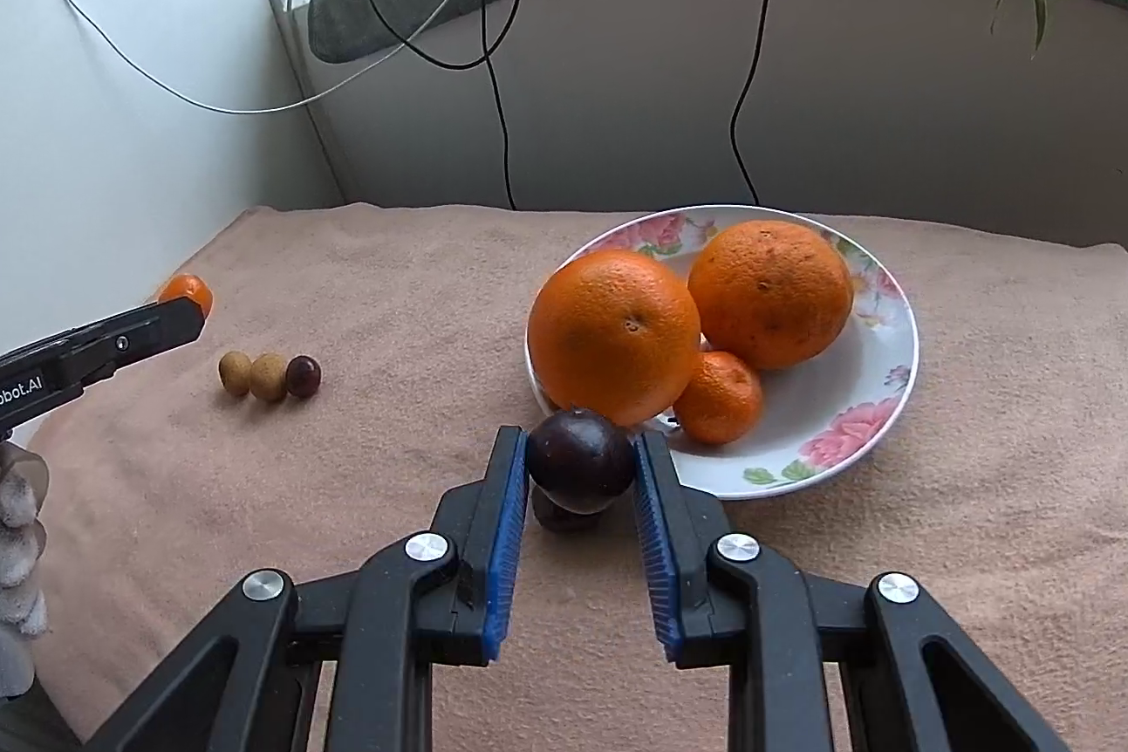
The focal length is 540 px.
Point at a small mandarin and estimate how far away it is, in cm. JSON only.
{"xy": [717, 398], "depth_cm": 19.8}
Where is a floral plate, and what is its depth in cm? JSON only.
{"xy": [877, 422], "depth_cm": 17.6}
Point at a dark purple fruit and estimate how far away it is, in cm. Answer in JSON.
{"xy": [580, 461], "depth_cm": 11.1}
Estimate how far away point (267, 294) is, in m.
0.38
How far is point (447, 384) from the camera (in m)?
0.27
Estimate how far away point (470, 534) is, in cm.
8.1
